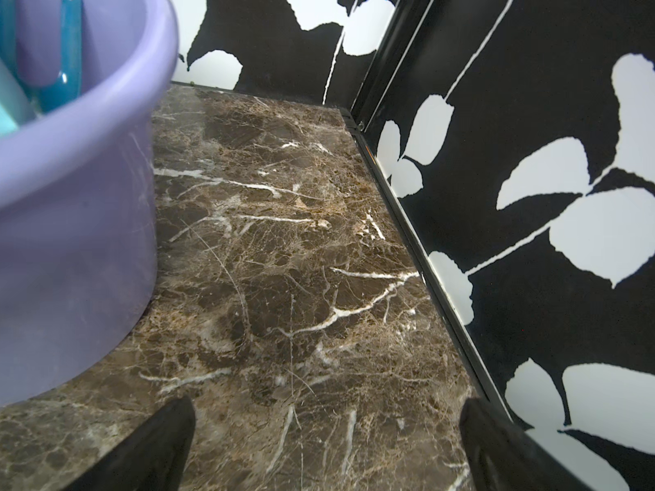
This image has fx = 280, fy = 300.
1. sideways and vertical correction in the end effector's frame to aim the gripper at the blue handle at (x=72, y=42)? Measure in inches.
5.2 inches to the left / 4.5 inches up
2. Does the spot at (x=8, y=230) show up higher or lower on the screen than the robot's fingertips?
higher
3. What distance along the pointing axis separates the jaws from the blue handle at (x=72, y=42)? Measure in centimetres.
11.0 centimetres
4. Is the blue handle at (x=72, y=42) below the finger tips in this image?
no
